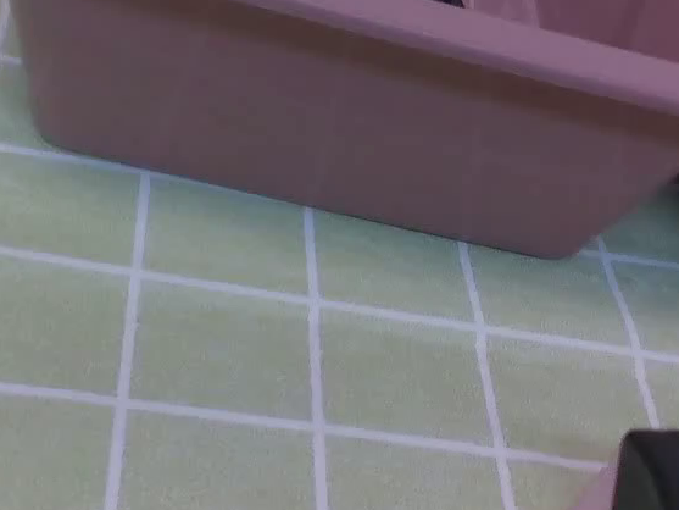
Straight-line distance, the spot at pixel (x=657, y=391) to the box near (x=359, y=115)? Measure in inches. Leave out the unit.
4.6
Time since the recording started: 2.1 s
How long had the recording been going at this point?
The recording had been going for 2.1 seconds.
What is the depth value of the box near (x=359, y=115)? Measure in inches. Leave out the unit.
11.1
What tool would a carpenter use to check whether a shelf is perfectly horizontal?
A spirit level
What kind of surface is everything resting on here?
It is a pale green surface with a grid of white lines, like a checked tablecloth.
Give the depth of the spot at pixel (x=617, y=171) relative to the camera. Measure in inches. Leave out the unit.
11.6
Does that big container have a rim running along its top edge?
Yes, a rim runs along the top edge of the container.
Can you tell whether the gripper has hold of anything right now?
It's hard to tell, as only a dark part and a bit of something pinkish show at the bottom right corner.
